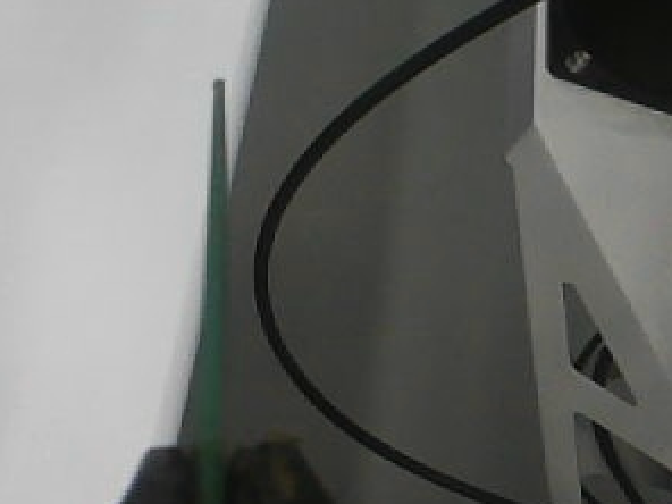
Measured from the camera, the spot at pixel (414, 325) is 124.4 centimetres away.
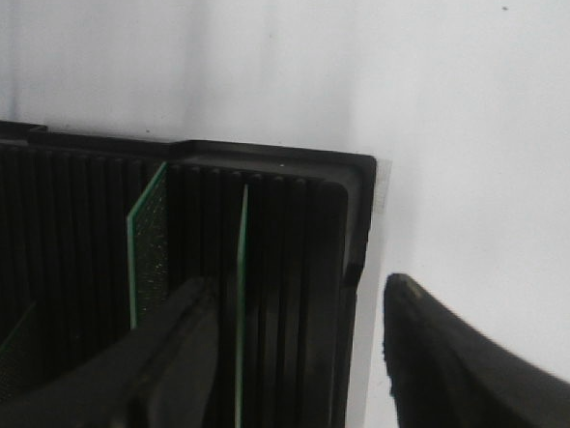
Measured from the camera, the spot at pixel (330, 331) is 20.5 centimetres away.
